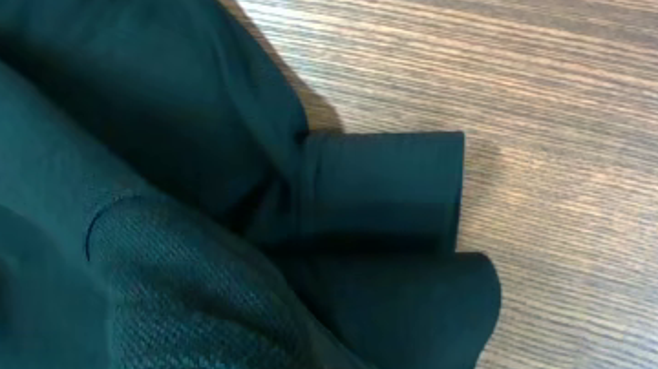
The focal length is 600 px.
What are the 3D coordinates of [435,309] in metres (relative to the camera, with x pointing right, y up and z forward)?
(0.044, -0.051, 0.245)

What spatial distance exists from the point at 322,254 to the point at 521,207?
0.087 metres

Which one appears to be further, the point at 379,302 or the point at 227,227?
the point at 227,227

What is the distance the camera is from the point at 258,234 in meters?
0.271

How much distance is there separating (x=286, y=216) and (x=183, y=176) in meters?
0.053

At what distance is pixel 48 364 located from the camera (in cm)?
28.9

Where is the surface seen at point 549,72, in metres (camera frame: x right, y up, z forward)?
(0.092, 0.047, 0.249)

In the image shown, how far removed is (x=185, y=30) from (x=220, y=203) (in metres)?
0.083

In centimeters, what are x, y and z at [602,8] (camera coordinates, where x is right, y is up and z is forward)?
(11.1, 7.2, 24.4)

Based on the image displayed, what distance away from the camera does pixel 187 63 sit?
27.5cm

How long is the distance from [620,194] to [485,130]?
60 millimetres

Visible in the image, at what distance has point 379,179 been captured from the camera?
256 millimetres

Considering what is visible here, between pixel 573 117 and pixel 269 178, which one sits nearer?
pixel 573 117

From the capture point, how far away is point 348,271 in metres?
0.251

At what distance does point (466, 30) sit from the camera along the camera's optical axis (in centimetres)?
25.6

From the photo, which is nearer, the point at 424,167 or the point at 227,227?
the point at 424,167

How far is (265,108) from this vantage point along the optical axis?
26.5 cm

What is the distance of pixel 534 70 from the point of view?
0.821 feet

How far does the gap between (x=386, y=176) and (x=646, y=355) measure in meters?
0.128

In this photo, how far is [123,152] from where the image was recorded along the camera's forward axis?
0.937 ft
